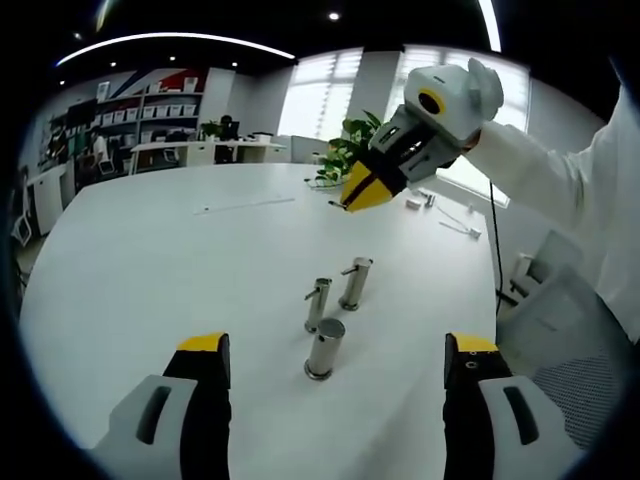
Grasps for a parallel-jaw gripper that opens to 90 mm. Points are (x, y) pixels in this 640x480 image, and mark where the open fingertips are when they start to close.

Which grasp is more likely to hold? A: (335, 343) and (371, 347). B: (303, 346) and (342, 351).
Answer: B

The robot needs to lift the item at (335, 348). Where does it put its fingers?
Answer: [[299, 342], [348, 358]]

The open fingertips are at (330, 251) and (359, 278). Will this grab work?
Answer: No

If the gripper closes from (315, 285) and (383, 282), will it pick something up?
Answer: Yes

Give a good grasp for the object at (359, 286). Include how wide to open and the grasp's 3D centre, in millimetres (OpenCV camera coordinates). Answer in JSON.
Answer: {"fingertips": [[340, 276], [370, 290]], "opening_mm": 40, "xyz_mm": [26, 48, 242]}

